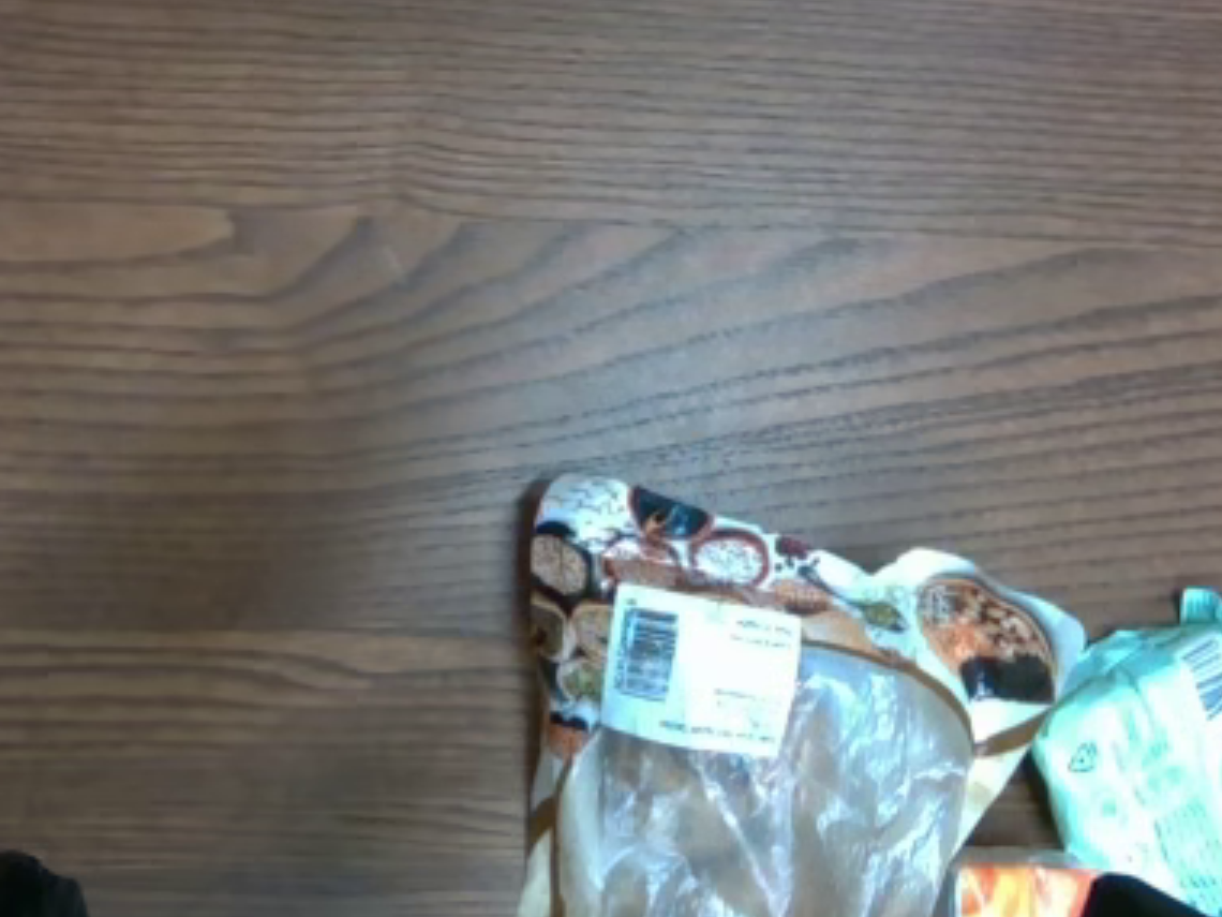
To be in the horizontal centre of the wrist-camera image, the snack bag located at (1188, 793) would need to be nudged to the left.
The side of the image the snack bag located at (1188, 793) must move toward to reach the white barcode label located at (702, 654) is the left.
In image terms, the vertical direction the white barcode label must move to reach the snack bag located at (1188, 793) is down.
